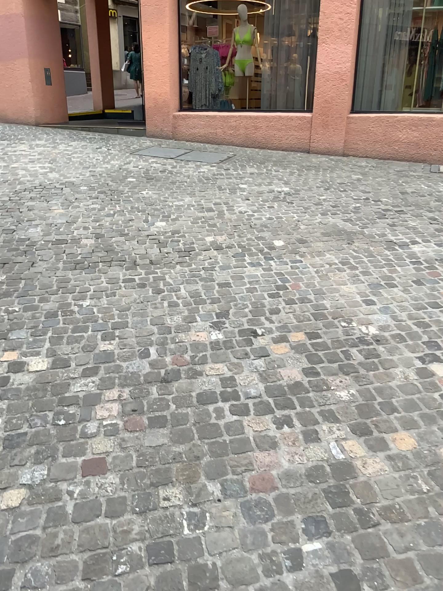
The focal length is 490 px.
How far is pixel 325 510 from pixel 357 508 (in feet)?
0.38

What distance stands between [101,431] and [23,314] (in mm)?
1197

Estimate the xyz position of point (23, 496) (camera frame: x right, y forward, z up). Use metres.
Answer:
(-0.71, 1.76, -0.74)

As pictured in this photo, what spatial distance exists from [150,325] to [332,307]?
3.67ft

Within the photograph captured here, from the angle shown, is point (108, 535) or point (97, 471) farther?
point (97, 471)

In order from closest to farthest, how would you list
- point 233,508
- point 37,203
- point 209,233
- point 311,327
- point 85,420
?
point 233,508 → point 85,420 → point 311,327 → point 209,233 → point 37,203

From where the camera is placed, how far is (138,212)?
464 cm

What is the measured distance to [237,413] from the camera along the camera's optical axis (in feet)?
7.11

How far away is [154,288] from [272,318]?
2.76ft

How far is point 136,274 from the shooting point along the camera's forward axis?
3447 mm

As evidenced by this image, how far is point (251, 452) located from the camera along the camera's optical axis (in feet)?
6.43

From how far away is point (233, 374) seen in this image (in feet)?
7.94

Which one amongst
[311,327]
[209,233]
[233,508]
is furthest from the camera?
[209,233]

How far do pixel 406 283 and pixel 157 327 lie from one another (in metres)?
1.72

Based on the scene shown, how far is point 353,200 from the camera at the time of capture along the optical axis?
4996 mm

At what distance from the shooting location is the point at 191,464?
6.24 ft

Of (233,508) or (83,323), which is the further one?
(83,323)

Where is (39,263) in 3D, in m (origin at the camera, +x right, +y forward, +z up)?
(-1.33, 3.61, 0.19)

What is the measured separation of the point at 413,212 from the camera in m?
4.69

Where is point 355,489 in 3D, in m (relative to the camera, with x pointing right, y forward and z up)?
(0.49, 1.79, -0.73)

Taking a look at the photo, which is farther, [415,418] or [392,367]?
[392,367]

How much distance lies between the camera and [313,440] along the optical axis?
2.02 meters

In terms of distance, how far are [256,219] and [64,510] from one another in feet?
10.6
